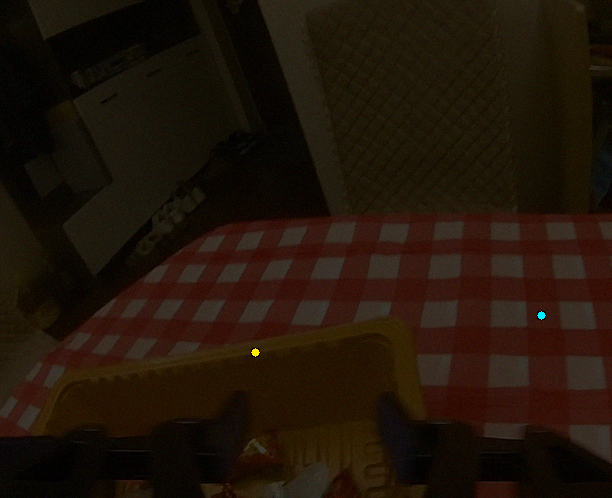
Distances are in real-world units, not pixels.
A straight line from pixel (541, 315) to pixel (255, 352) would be 0.21m long.
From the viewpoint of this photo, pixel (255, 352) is 0.26m away.
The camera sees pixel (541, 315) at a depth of 0.29m.
